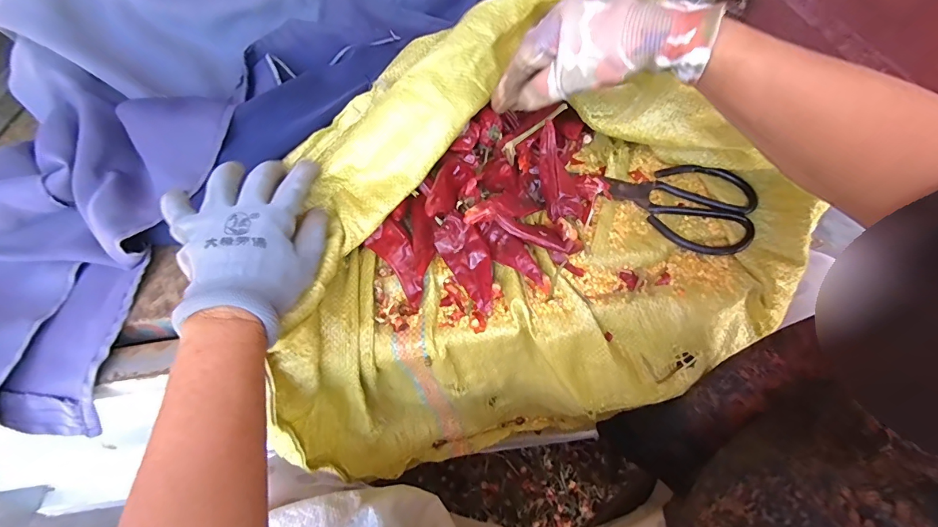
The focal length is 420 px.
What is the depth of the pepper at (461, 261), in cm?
36.0
